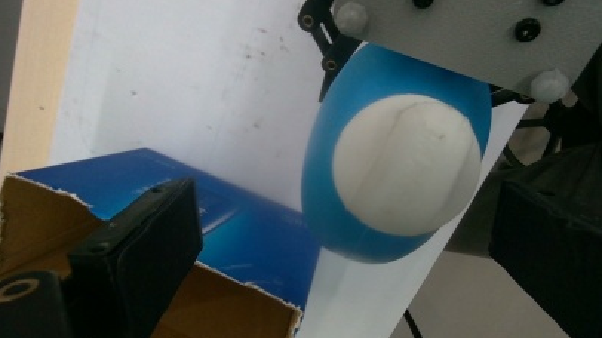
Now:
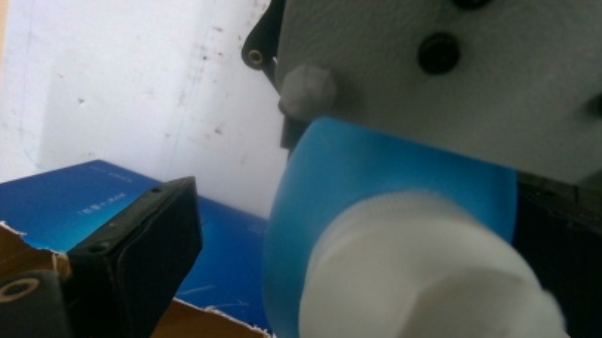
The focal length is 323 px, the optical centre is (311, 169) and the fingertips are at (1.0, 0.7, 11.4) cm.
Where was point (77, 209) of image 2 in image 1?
[131, 189]
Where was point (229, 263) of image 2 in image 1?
[264, 246]
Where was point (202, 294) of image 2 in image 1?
[241, 270]
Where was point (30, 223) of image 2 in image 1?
[94, 197]
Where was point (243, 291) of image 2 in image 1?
[278, 272]
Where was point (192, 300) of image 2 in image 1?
[233, 274]
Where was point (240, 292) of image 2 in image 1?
[275, 273]
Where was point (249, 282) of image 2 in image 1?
[283, 265]
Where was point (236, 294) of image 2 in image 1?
[271, 273]
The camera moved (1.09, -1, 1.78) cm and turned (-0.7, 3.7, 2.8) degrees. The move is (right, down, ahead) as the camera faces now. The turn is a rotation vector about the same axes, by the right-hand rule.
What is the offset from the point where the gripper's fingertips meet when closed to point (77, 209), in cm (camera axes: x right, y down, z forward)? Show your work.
Same point in image 1: (131, 189)
Lens distortion: small
With the camera's turn undone = (131, 189) rotated by (0.7, -3.7, -2.8) degrees = (104, 195)
Shift in x = 104 - 77 = 27 px
Pixels from centre = 104 - 311 = -207 px
Depth = (focal length · move right - pixels from centre · move ahead) / shift = (323 · 1.09 - (-207) · 1.78) / 27 = (352.07 - (-368.46)) / 27 = 720.53 / 27 = 26.7 cm
Right of the camera ≈ -19.6 cm
Down from the camera ≈ 3.4 cm
From the fingertips = (right, down, depth) - fingertips = (-19.6, 3.4, 26.7) - (1.0, 0.7, 11.4) = (-20.6, 2.7, 15.3) cm
Between the fingers? no
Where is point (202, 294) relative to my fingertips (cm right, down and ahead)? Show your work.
Same point in image 1: (241, 270)
Lens distortion: small
With the camera's turn undone = (241, 270) rotated by (0.7, -3.7, -2.8) degrees = (224, 271)
Shift in y = 271 - 294 = -23 px
Pixels from centre = 271 - 169 = 102 px
Depth = (focal length · move down - pixels from centre · move ahead) / shift = (323 · (-1) - 102 · 1.78) / (-23) = (-323 - 181.56) / (-23) = -504.56 / (-23) = 21.9 cm
Right of the camera = (x - centre x) · depth / focal length = (202 - 311) · 21.9 / 323 = -7.4 cm
Down from the camera = (y - centre y) · depth / focal length = (294 - 169) · 21.9 / 323 = 8.5 cm
From the fingertips = (right, down, depth) - fingertips = (-7.4, 8.5, 21.9) - (1.0, 0.7, 11.4) = (-8.4, 7.8, 10.5) cm
Between the fingers? no
